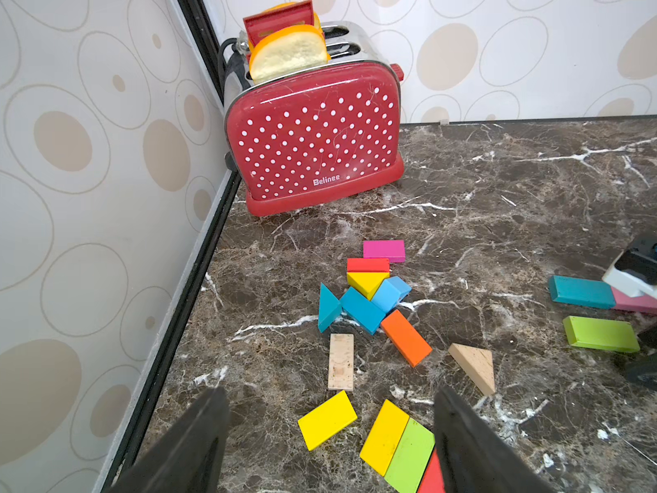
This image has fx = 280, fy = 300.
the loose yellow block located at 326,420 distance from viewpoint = 0.30 metres.
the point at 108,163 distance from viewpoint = 0.35 metres.
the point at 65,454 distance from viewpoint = 0.31 metres.
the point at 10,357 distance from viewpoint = 0.26 metres.
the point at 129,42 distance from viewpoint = 0.38 metres.
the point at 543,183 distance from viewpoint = 0.45 metres.
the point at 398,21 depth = 0.48 metres.
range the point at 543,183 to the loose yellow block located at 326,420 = 0.47 metres.
